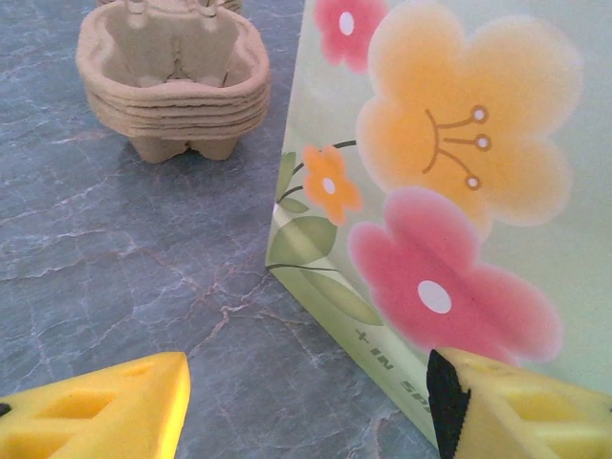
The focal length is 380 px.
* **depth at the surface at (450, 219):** 4.0 inches
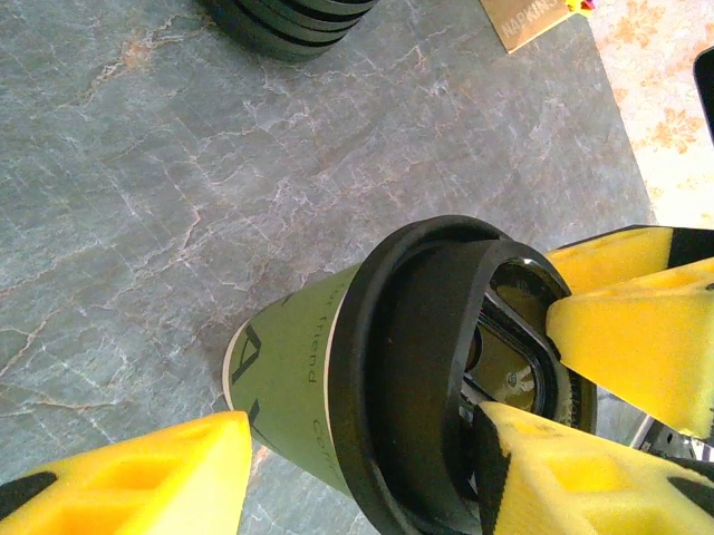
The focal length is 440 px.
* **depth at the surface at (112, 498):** 2.3 inches
